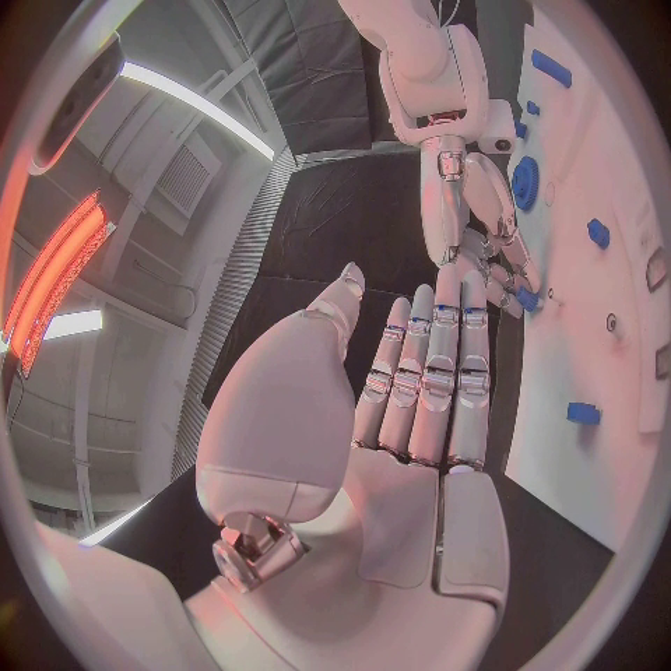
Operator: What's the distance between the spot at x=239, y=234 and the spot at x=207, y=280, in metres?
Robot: 0.432 m
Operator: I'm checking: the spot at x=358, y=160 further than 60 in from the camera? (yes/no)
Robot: no
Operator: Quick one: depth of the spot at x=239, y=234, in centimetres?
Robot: 141.5 cm
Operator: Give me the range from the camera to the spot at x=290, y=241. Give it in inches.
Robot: 42.2 in
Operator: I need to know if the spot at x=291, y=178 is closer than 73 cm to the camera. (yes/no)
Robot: no
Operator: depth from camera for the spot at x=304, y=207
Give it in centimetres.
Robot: 109.5 cm
